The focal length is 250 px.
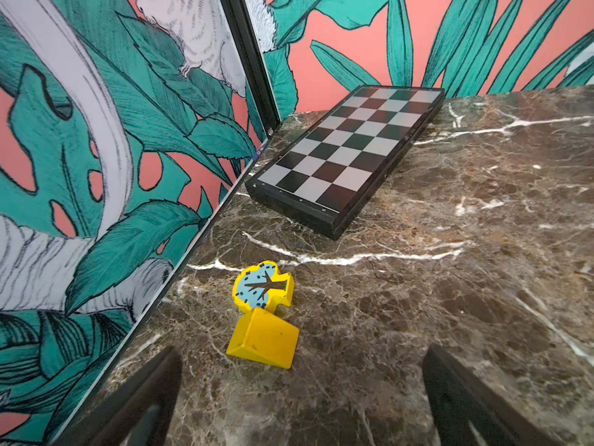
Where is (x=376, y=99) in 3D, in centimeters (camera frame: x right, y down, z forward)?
(12.2, -17.8, 37.8)

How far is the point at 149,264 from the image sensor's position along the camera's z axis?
31.6cm

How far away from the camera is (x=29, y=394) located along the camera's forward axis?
0.223m

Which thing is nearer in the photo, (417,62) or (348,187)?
(348,187)

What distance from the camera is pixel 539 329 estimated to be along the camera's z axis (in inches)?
6.48

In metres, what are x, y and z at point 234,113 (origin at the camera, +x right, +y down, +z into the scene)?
(-0.110, -0.181, 0.441)

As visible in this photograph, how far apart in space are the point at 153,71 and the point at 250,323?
0.302 m

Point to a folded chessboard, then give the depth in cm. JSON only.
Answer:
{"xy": [347, 154], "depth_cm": 30.4}

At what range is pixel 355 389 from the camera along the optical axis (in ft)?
0.555

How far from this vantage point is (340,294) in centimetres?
21.8

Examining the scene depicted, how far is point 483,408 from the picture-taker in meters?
0.066

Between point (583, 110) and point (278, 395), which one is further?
point (583, 110)

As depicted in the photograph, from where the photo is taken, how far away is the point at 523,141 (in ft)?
0.933

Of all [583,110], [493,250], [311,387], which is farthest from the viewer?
[583,110]

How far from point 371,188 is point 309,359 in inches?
6.54

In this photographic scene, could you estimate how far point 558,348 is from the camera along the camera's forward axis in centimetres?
15.6

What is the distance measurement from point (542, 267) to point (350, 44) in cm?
38.0

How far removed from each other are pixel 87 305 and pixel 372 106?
1.368ft

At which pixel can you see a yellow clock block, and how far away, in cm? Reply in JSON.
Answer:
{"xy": [264, 285], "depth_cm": 22.5}

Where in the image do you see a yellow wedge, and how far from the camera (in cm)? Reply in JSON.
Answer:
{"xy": [264, 341], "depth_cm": 18.7}
